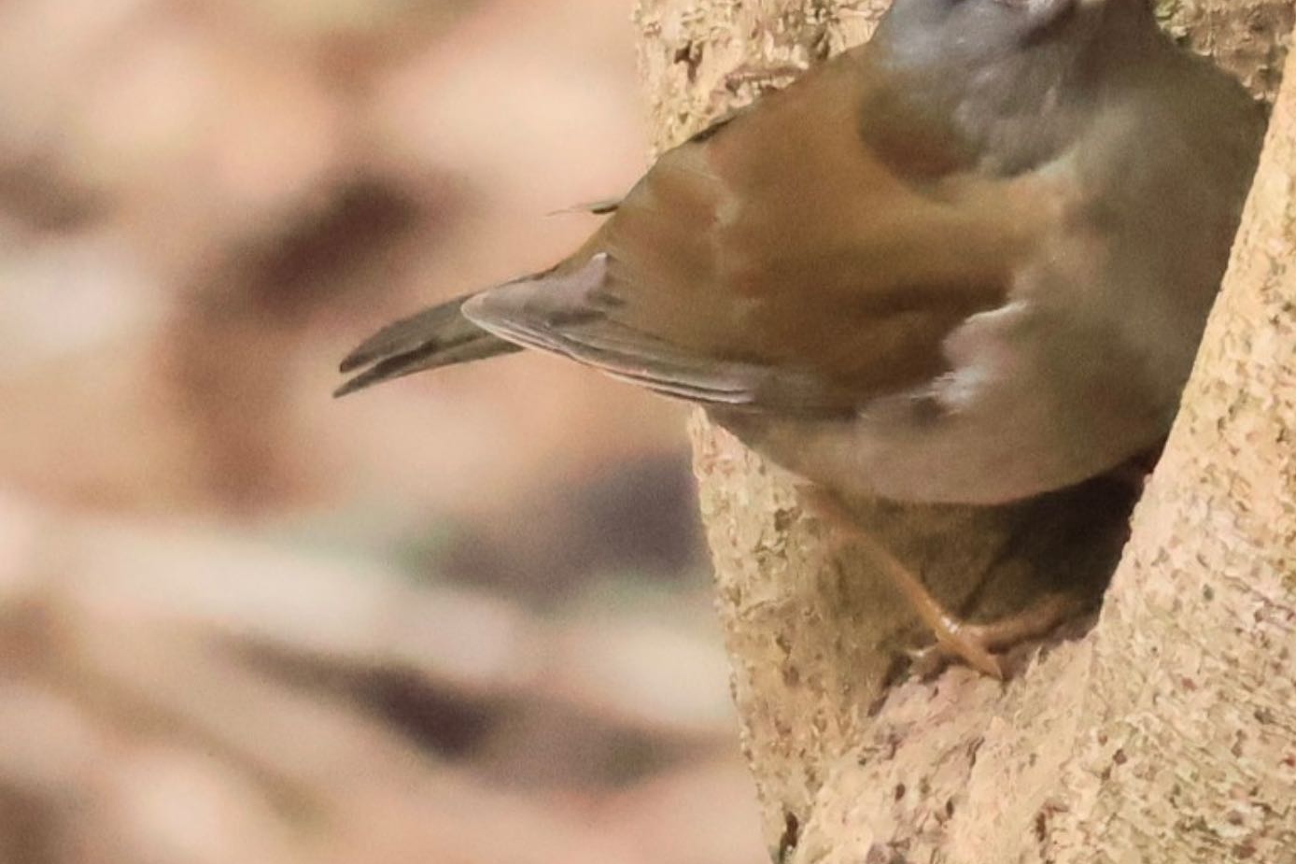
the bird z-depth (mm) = 568
